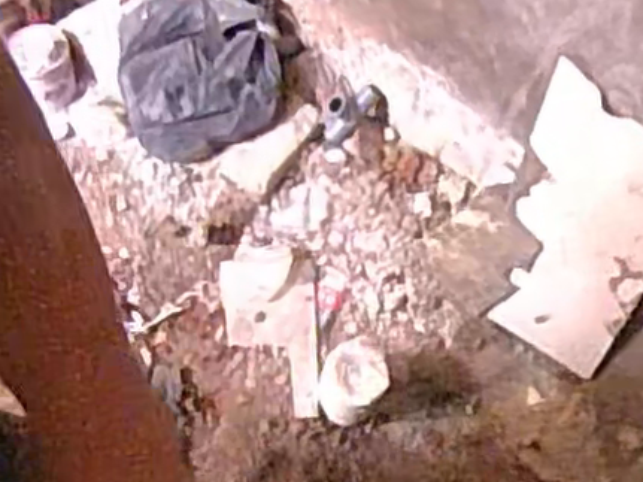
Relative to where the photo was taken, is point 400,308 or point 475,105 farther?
point 400,308

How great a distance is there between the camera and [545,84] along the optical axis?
3.901ft

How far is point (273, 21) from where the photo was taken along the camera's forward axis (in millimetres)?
1550

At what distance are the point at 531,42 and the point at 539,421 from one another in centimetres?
60.3

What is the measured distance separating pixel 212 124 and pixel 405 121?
29.4cm

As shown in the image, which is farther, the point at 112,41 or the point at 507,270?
the point at 112,41

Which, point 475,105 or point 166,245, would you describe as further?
point 166,245

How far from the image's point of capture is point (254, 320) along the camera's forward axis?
4.843ft

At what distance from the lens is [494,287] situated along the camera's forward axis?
1427mm

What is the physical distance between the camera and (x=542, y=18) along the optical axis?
44.07 inches

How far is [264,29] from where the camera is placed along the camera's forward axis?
4.925 ft

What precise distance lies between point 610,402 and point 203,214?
26.18 inches

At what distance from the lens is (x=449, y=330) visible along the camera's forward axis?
1.48m

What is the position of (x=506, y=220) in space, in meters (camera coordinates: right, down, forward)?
(0.250, -0.028, 1.350)

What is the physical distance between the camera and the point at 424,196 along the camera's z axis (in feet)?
5.03

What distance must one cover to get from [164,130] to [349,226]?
0.31 m

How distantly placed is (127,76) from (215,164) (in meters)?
0.19

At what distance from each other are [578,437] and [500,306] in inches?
9.28

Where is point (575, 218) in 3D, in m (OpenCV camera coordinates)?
(0.323, -0.028, 1.274)

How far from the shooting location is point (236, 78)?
147.5 cm

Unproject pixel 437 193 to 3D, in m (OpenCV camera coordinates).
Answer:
(0.179, -0.073, 1.535)
